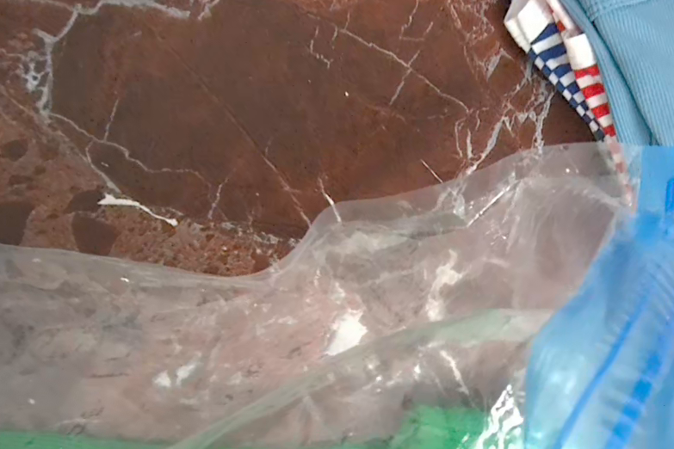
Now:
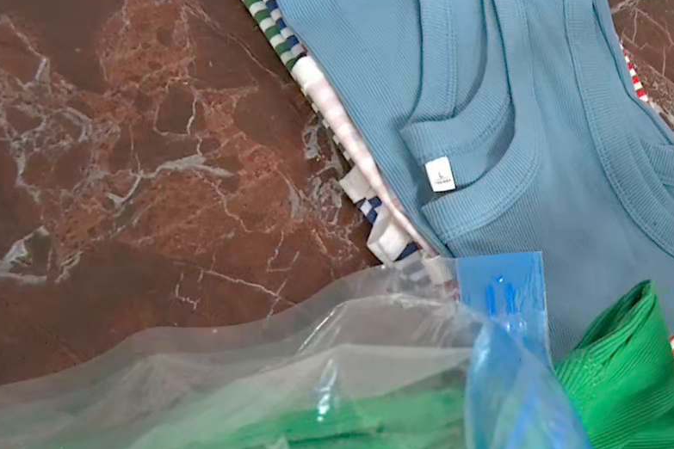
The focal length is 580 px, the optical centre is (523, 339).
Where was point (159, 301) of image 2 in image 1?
[295, 55]
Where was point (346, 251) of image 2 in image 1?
[480, 29]
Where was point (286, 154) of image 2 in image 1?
out of view
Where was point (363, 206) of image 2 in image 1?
out of view
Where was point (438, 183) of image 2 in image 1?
out of view
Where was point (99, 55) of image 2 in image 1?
out of view
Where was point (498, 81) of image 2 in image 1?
out of view
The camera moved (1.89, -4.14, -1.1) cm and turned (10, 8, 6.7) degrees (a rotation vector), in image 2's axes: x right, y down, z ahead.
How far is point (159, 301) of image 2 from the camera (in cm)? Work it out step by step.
In image 1: (295, 55)
Lens distortion: small, but non-square pixels can throw off triangulation
Depth ~ 25.9 cm
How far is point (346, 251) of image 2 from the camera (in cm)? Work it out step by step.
In image 1: (480, 29)
Lens distortion: small, but non-square pixels can throw off triangulation
Depth ~ 30.5 cm
